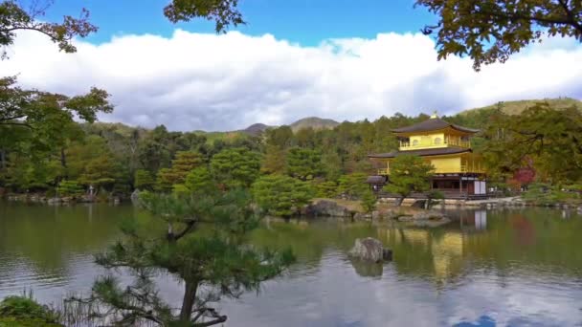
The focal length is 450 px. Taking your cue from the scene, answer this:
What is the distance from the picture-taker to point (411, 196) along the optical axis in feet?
88.3

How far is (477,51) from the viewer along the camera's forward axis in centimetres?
295

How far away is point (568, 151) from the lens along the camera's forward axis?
3506 mm

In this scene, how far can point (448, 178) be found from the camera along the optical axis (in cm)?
2770

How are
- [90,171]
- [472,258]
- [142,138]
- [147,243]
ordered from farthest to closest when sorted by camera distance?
[142,138] → [90,171] → [472,258] → [147,243]

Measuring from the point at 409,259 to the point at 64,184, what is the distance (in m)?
25.6

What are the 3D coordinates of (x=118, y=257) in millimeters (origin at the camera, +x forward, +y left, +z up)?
(4020, 1539, -840)

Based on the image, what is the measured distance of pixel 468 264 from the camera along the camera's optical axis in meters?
10.1

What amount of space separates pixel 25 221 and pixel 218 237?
55.4ft

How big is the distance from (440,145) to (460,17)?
2800cm

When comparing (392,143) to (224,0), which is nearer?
(224,0)

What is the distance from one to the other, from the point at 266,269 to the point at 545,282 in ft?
22.7

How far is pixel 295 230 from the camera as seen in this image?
1595cm

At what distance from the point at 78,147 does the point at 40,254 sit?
23109 mm

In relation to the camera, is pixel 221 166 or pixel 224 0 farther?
pixel 221 166

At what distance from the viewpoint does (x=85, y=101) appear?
5562 millimetres

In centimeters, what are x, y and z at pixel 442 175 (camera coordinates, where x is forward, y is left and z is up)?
(2783, -936, -74)

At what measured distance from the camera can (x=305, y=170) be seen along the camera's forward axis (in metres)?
26.5

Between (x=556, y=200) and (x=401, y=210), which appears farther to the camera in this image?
(x=556, y=200)

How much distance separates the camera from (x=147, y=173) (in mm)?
32094

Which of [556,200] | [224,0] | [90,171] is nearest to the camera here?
[224,0]

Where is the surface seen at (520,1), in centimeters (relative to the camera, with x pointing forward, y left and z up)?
(282, -143, 101)

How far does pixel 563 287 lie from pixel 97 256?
25.7 feet
